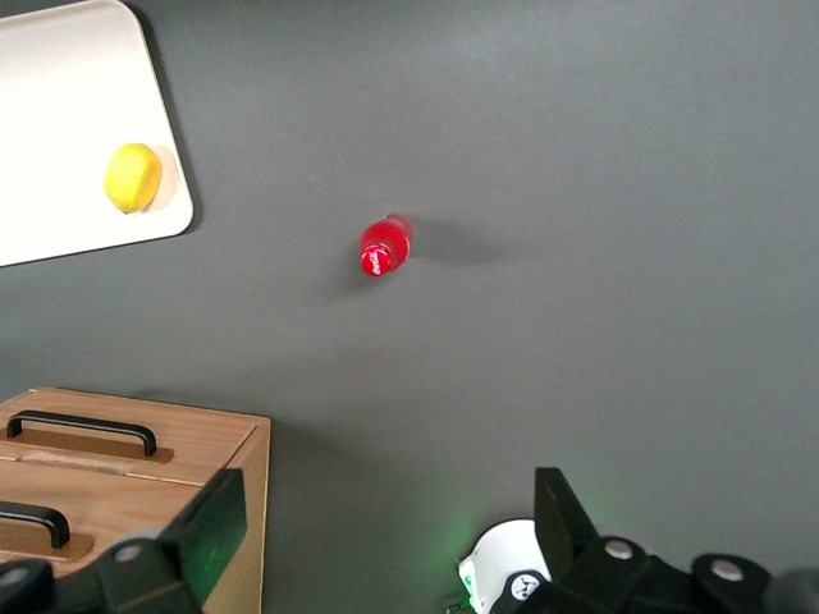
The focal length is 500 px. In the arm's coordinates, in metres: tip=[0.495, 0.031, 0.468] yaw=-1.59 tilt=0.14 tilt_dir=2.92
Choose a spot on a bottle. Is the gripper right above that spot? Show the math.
Bottle: pixel (385, 242)
Where the gripper would land: (419, 249)
Gap right in the picture ≈ -0.028 m
Gap up in the picture ≈ 0.029 m
Picture right, in the arm's axes = (cos(yaw), sin(yaw)) = (cos(-1.59), sin(-1.59)) = (-0.019, -1.000)
Picture up, in the arm's axes = (-sin(yaw), cos(yaw)) = (1.000, -0.019)
Move = gap right * picture right + gap up * picture up = -0.028 * (-0.019, -1.000) + 0.029 * (1.000, -0.019) = (0.030, 0.027) m
New position = tip + move = (0.495, 0.031) + (0.030, 0.027) = (0.525, 0.058) m
Distance to move = sqrt(0.030^2 + 0.027^2) = 0.040 m
Lined up (within 0.02 m)? 0.040 >= 0.02, so no
